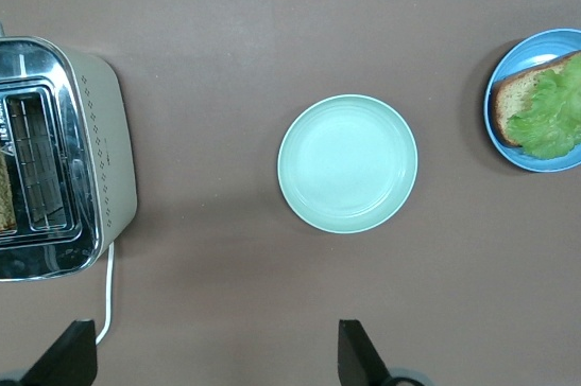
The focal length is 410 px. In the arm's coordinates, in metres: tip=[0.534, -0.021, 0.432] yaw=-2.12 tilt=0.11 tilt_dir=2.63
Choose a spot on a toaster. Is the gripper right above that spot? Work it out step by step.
Toaster: at (51, 100)
Going straight down, the gripper lands at: (236, 157)
Offset right in the image ≈ -0.176 m
Offset up in the image ≈ 0.088 m
Image right, in the arm's axes = (cos(yaw), sin(yaw)) = (cos(-2.12), sin(-2.12)) = (-0.522, -0.853)
Image up, in the arm's axes = (-sin(yaw), cos(yaw)) = (0.853, -0.522)
Move = offset right × image right + offset up × image up = -0.176 × (-0.522, -0.853) + 0.088 × (0.853, -0.522) = (0.167, 0.104) m
Goal = tip + move = (0.534, -0.021) + (0.167, 0.104) = (0.701, 0.083) m
Length of the move = √(0.167² + 0.104²) = 0.197 m
Lined up (within 0.02 m)? 0.197 ≥ 0.02, so no
